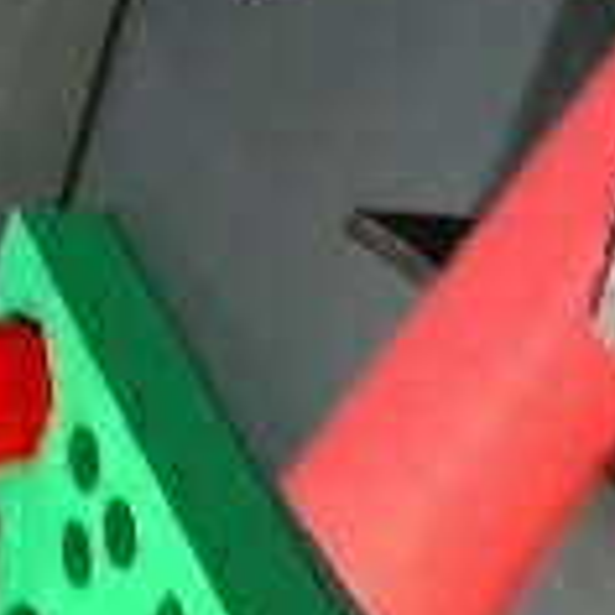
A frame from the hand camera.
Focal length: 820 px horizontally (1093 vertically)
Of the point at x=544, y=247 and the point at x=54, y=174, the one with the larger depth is the point at x=54, y=174.
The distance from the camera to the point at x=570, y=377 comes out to 17.6 centimeters.
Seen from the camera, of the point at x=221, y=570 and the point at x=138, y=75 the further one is the point at x=138, y=75.
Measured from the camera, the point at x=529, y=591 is 27.7 centimeters away.
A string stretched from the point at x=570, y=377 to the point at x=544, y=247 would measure 2.4 centimeters.
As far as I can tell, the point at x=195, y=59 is 37.8 centimeters from the camera.
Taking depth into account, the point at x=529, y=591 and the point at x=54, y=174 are 28.6 centimeters apart.
